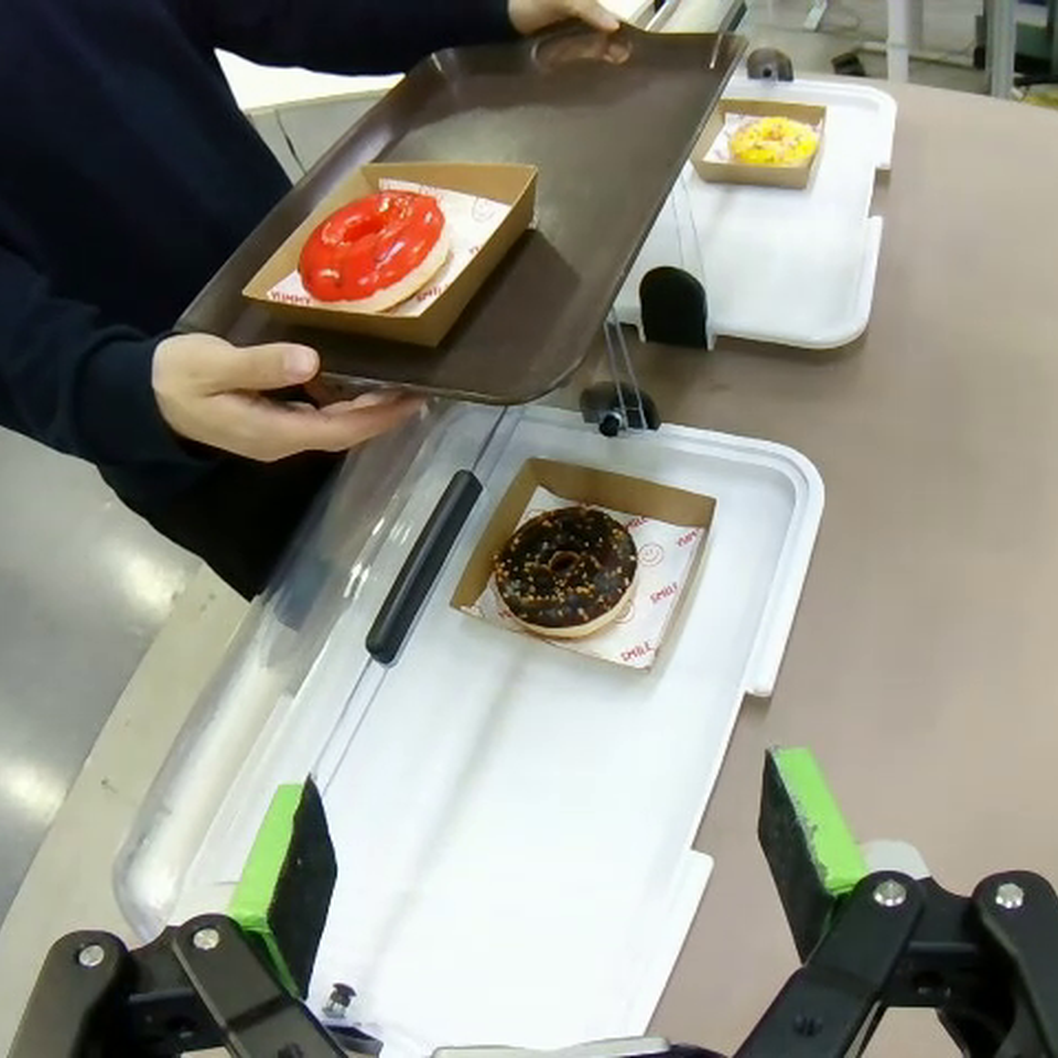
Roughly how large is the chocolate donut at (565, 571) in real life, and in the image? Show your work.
True span ≈ 9.2 cm
Edges: (494, 571), (635, 571)
Span in pixels = 635 − 494 = 141 px
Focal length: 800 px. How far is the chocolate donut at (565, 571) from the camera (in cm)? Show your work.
Distance from the camera = focal length × true span ÷ span in pixels = 800 × 9.2 ÷ 141 = 52.2 cm
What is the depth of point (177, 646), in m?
1.763
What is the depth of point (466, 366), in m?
0.399
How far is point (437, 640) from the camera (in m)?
0.535
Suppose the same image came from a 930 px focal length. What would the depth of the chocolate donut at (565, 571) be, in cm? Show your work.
Distance from the camera = focal length × true span ÷ span in pixels = 930 × 9.2 ÷ 141 = 60.7 cm
